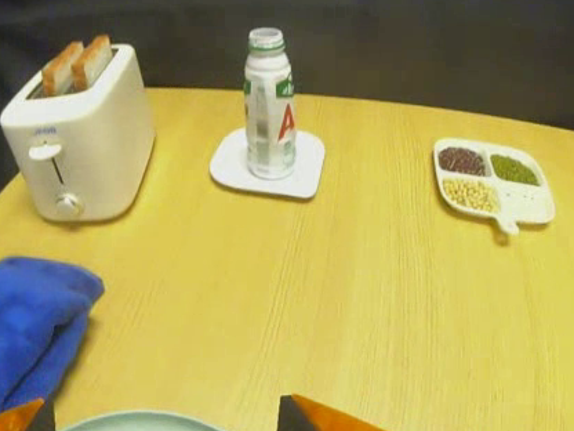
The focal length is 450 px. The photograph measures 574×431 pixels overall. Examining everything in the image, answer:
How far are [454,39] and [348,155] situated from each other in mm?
277

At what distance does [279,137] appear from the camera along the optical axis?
19.94 inches

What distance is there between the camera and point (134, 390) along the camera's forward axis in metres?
0.35

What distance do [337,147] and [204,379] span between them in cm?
38.8

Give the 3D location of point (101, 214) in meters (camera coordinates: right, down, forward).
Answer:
(-0.213, -0.001, 0.481)

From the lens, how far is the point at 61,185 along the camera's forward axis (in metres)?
0.44

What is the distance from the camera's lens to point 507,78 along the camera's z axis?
0.62 metres

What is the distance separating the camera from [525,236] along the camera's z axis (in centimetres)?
49.7

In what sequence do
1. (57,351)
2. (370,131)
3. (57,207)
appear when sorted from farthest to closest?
(370,131)
(57,207)
(57,351)

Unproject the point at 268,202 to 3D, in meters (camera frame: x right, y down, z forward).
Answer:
(-0.022, -0.018, 0.525)

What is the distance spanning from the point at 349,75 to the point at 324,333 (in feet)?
1.50

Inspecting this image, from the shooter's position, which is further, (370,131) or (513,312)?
(370,131)

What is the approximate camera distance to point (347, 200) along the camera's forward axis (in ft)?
1.74

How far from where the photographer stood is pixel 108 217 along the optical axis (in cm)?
48.8

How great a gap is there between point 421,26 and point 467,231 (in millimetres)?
341

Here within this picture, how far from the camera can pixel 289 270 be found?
45.4cm

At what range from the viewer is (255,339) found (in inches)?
15.55

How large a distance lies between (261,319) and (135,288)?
135 millimetres

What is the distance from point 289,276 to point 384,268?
0.10m

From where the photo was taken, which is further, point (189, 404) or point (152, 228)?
point (152, 228)

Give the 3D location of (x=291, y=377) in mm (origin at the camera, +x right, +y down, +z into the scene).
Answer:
(11, 161, 367)

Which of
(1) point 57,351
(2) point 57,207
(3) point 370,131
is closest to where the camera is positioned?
(1) point 57,351
